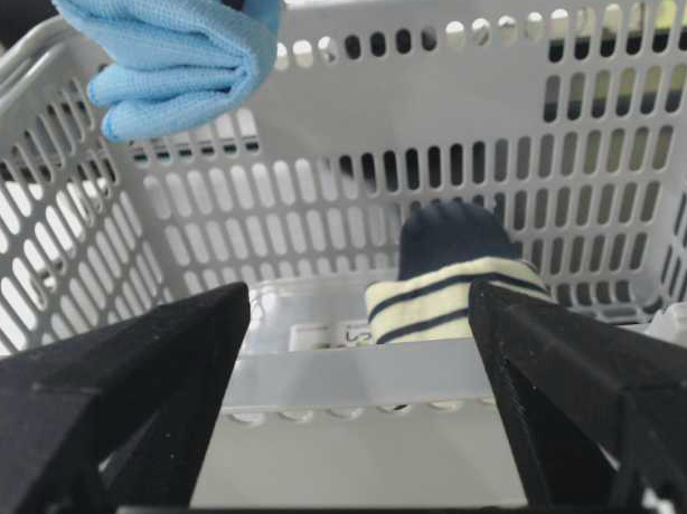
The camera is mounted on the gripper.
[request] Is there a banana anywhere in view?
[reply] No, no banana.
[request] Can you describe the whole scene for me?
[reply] The view looks down past two dark gripper jaws at a grey plastic basket with rows of slots in its walls. A light blue folded cloth is near the top left, and a bundled navy and cream striped fabric item sits near the middle. Other things are partly visible through the slots.
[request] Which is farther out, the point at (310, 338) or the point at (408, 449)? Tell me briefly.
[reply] The point at (310, 338) sits farther back.
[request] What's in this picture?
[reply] A gripper's two dark jaws over a grey slotted plastic basket, with a folded light blue cloth at the upper left and a rolled navy and cream striped fabric item lower down.
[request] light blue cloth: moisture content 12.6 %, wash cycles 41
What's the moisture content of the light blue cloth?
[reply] 12.6 %
